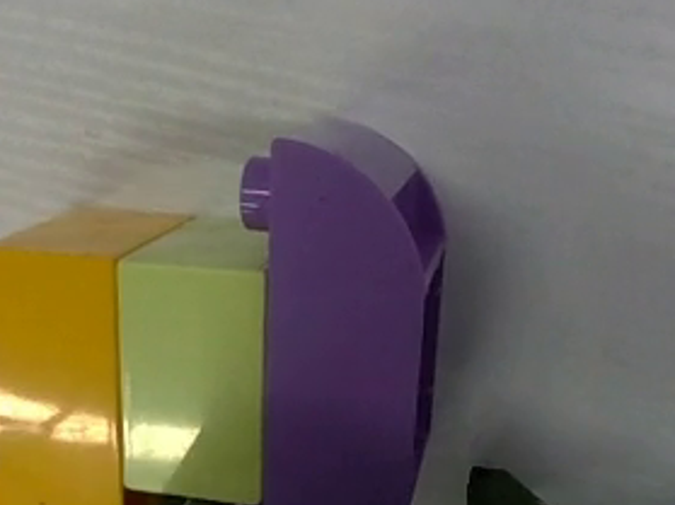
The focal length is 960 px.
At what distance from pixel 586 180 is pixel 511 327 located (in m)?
0.02

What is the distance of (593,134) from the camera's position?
135mm

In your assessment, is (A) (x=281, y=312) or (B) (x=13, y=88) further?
(B) (x=13, y=88)

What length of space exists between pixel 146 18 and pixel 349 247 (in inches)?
2.22

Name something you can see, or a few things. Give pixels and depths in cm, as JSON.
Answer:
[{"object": "purple brick", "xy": [349, 358], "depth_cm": 11.1}]

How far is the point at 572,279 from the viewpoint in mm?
140

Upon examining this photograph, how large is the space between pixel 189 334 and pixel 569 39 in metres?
0.07

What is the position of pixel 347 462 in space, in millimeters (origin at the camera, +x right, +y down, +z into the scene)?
(1, 25, 114)

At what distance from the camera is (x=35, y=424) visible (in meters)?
0.12

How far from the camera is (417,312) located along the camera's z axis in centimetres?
10.9

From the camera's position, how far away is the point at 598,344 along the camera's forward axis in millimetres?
141

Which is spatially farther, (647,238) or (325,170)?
(647,238)

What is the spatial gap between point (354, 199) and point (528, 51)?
0.04 m

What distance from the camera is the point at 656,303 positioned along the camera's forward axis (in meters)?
0.14

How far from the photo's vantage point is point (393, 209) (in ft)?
0.35

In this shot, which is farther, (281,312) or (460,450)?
(460,450)

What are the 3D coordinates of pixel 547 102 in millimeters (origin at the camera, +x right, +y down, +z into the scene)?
(29, -21, 135)

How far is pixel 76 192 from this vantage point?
0.494 ft
